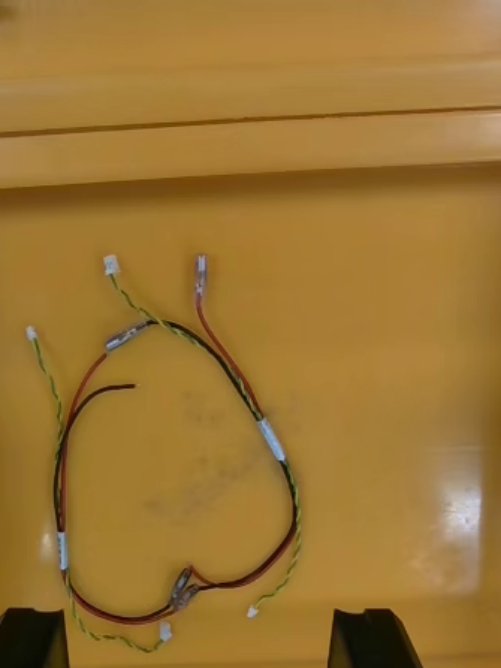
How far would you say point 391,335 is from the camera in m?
0.275

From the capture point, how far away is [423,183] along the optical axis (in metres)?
0.255

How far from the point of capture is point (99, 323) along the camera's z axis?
262 mm

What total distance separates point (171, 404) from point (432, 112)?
0.165 m

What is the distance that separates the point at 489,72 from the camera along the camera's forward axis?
182mm

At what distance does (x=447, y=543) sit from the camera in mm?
315

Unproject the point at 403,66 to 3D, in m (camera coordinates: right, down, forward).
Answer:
(0.045, -0.080, 0.180)

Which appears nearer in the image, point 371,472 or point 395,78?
point 395,78

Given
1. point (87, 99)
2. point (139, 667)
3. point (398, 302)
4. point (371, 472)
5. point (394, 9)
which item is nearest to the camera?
point (87, 99)

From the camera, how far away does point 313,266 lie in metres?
0.262

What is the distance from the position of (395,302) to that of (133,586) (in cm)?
19.9

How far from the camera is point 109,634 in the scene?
31.7cm

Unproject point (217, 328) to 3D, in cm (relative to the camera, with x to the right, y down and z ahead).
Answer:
(-1.5, -0.3, 26.7)

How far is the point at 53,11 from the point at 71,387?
0.158 meters

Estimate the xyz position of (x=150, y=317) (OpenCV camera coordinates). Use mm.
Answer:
(-44, -7, 258)

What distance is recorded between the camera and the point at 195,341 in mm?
267

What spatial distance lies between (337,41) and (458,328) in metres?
0.134

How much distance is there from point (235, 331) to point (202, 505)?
0.094m

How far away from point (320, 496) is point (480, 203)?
0.156 m

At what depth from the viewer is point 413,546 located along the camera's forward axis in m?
0.314

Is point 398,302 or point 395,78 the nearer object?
point 395,78

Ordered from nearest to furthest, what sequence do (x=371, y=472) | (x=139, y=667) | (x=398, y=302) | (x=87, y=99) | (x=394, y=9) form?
(x=87, y=99), (x=394, y=9), (x=398, y=302), (x=371, y=472), (x=139, y=667)

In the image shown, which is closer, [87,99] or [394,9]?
[87,99]
